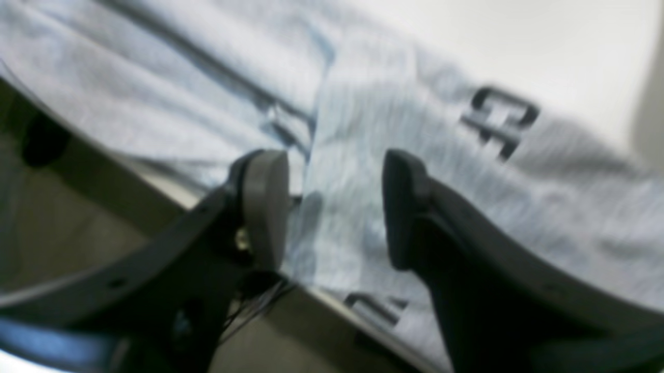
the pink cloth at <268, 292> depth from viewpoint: Not in frame
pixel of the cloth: <432, 131>
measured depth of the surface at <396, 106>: 16.7 cm
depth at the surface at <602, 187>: 17.0 cm
